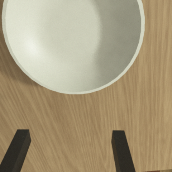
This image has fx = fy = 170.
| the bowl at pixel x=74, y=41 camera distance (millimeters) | 175 |
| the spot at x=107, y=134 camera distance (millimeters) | 251 |
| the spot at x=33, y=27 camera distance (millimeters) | 165 |
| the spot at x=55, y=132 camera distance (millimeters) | 248 |
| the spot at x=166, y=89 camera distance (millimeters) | 212 |
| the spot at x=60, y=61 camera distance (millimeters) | 185 |
